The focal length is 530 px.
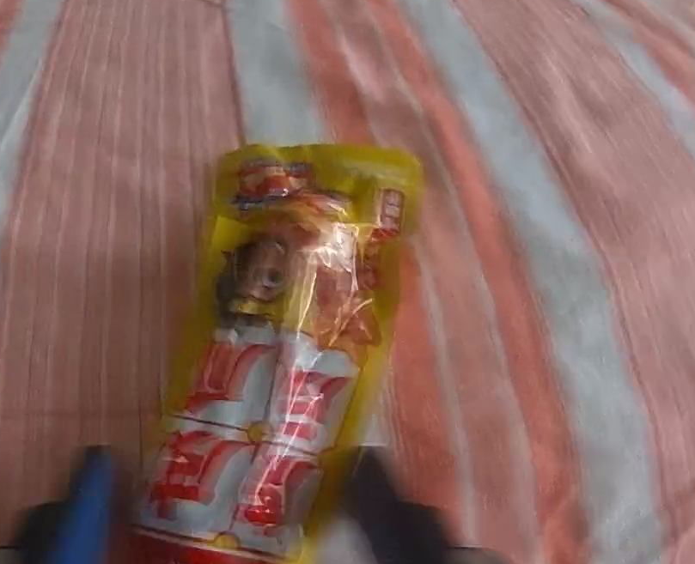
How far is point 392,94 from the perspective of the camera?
0.179m

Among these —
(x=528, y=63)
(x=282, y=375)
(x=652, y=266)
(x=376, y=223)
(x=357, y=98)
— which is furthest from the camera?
(x=528, y=63)

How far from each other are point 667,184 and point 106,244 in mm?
198

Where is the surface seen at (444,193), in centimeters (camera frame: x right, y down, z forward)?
(3.0, -2.7, 15.8)

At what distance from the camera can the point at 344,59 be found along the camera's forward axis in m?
0.187

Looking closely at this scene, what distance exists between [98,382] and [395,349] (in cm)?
7.5

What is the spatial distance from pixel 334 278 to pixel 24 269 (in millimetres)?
92

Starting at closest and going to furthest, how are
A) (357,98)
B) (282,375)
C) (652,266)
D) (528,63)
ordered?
(282,375) → (652,266) → (357,98) → (528,63)

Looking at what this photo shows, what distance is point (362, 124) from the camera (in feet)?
0.557

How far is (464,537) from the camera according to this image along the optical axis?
4.35 inches

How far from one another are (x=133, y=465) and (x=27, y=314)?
5.4cm

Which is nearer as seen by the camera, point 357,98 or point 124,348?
point 124,348

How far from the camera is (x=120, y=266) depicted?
13.6cm

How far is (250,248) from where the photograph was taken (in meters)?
0.113

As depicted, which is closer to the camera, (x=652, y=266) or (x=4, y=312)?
(x=4, y=312)

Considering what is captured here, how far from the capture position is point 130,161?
0.155 meters

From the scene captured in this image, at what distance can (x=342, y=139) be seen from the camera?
0.165 metres

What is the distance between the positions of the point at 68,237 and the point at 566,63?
0.683 ft

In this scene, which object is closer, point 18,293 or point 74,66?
point 18,293

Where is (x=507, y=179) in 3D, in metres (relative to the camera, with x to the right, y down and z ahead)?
(0.052, -0.033, 0.164)

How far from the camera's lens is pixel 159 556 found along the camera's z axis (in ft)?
0.287

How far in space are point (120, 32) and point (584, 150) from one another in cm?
18.8

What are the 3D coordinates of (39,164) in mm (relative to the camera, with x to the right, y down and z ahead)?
(-100, -42, 152)
